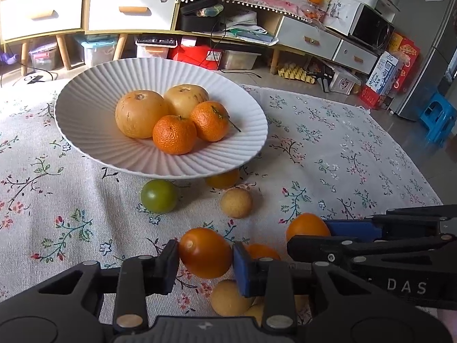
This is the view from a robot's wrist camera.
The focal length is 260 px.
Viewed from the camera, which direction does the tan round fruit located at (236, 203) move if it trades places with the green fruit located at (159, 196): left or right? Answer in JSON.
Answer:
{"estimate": "left"}
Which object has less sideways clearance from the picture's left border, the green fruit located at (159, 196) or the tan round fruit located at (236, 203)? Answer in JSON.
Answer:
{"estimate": "the green fruit"}
